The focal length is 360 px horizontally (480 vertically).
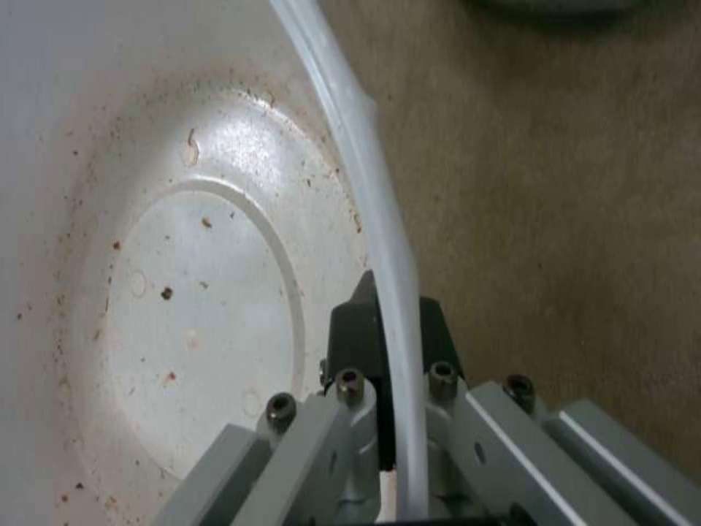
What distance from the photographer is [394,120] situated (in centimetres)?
76.8

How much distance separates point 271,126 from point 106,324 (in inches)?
4.74

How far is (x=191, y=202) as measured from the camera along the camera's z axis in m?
0.18

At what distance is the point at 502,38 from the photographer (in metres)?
0.65

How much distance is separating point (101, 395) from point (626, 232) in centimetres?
69.3

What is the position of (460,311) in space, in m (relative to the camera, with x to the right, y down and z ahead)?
(0.224, 0.071, 0.743)

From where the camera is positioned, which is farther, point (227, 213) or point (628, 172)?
point (628, 172)

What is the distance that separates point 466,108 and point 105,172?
648 millimetres

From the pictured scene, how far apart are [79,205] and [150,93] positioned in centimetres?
5.9

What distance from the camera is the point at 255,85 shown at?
0.16 m

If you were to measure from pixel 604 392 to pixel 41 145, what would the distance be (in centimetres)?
76.2

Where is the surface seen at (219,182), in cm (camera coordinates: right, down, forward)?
(-6.7, -3.1, 17.8)

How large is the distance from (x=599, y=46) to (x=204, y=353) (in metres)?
0.69

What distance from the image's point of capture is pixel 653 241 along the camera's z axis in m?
0.55

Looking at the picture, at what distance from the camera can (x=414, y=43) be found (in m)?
0.72

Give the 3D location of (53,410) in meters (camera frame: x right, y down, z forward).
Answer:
(-0.154, 0.055, 0.181)

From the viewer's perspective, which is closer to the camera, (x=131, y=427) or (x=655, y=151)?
(x=131, y=427)

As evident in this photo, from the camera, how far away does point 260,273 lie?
0.581 ft

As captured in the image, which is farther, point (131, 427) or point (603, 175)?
point (603, 175)

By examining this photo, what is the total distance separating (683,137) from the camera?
52.3cm

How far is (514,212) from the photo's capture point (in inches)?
26.25
